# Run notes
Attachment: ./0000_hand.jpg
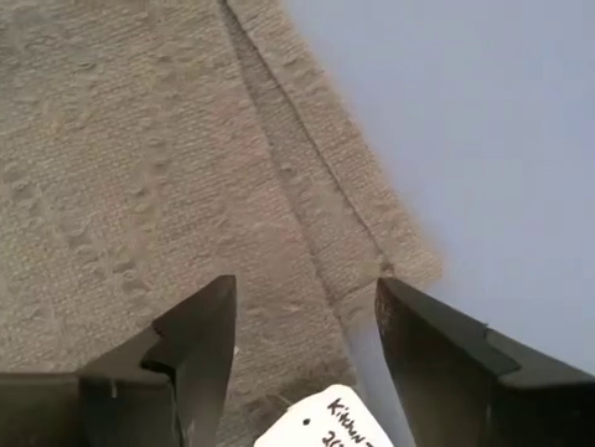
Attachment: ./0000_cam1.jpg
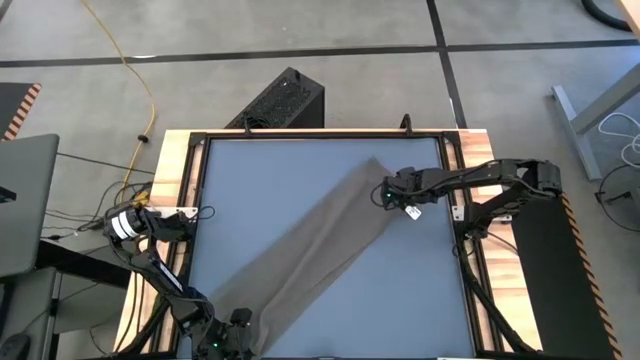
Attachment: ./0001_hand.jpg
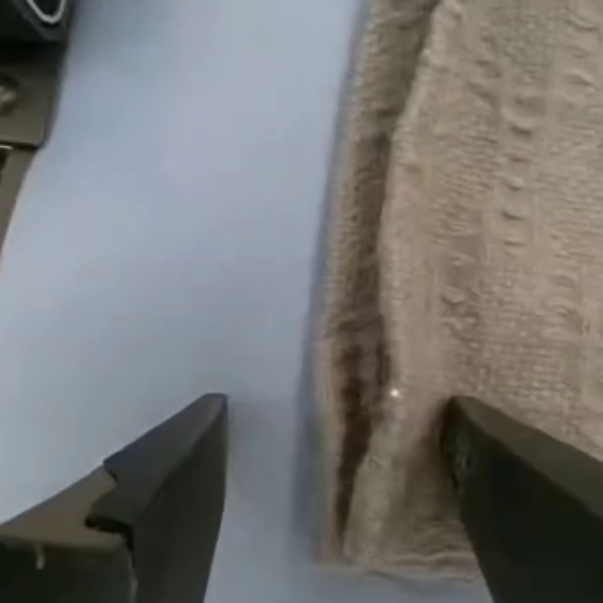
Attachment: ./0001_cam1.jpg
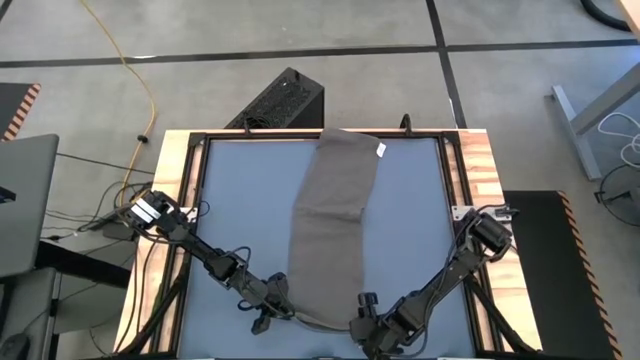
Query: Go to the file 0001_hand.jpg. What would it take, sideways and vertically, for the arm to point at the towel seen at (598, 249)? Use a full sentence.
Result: The alignment correction needed for the towel seen at (598, 249) in the gripper's frame is 5.8 cm to the right and 2.7 cm up.
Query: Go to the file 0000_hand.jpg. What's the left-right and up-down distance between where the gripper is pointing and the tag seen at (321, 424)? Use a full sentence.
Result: For a straight-on approach to the tag seen at (321, 424), shift the end effector 0.5 cm to the right and 3.8 cm down.
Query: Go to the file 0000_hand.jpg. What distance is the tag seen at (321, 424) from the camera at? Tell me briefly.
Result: The depth of the tag seen at (321, 424) is 11.4 cm.
